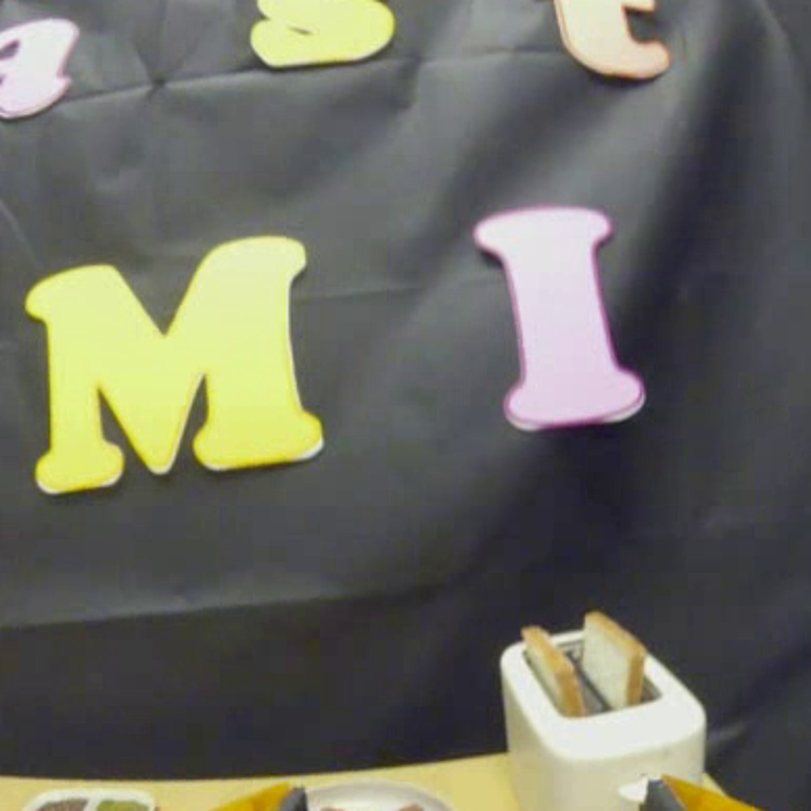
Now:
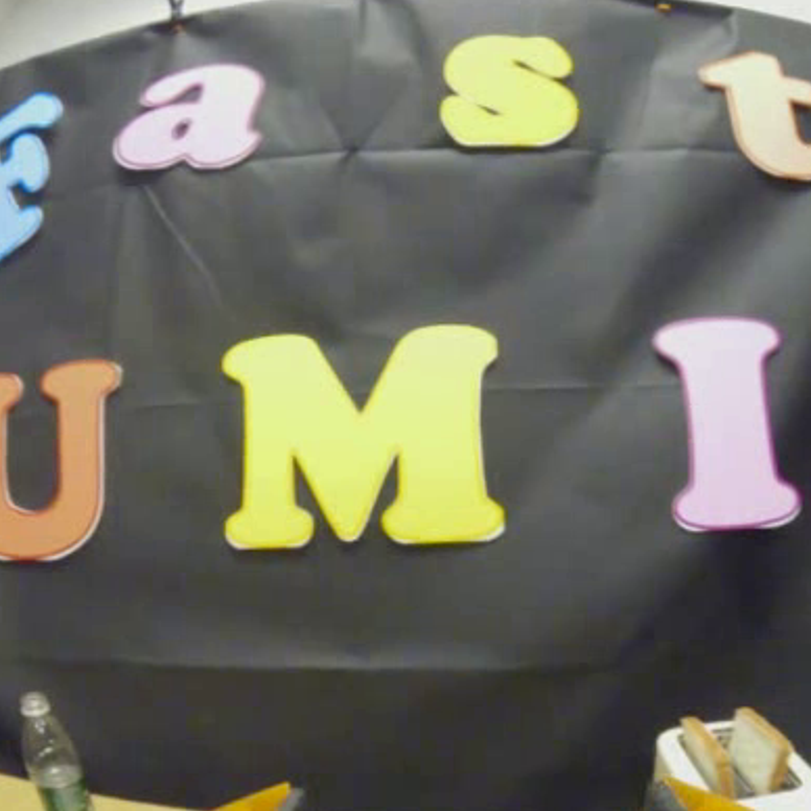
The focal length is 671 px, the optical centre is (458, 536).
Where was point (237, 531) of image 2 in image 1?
[47, 475]
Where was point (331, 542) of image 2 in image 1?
[143, 475]
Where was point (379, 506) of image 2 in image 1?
[189, 432]
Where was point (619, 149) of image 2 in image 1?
[438, 57]
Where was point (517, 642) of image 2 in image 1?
[347, 567]
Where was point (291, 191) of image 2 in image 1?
[97, 128]
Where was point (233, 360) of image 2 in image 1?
[35, 299]
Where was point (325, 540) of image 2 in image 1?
[136, 474]
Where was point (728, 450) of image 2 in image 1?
[561, 342]
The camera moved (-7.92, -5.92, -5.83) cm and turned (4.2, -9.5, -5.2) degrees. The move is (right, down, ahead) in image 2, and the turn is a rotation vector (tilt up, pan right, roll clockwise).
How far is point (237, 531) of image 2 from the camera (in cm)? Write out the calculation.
In image 1: (47, 475)
Lens distortion: too large to triangulate
Depth by eye ≈ 83.6 cm
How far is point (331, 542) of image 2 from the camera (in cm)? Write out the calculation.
In image 1: (143, 475)
Lens distortion: too large to triangulate
Depth by eye ≈ 83.5 cm
